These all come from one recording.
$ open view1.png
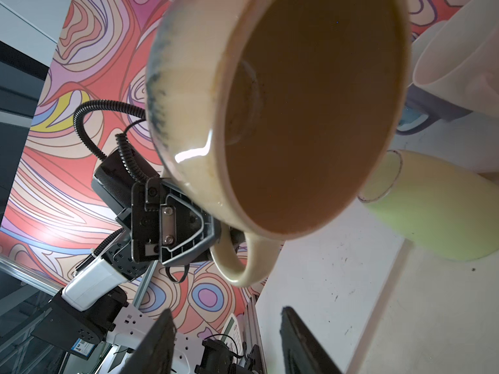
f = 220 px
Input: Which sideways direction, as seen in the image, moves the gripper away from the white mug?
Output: left
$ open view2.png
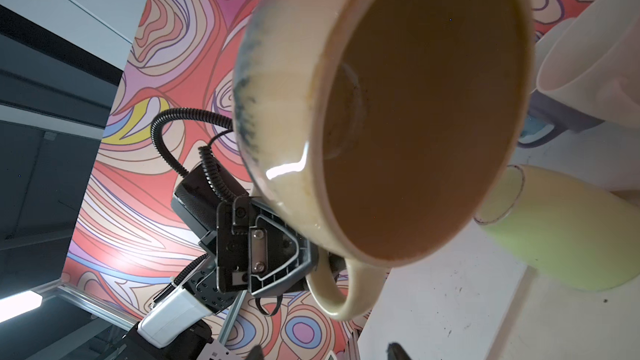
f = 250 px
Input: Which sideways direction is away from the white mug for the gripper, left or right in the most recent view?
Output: left
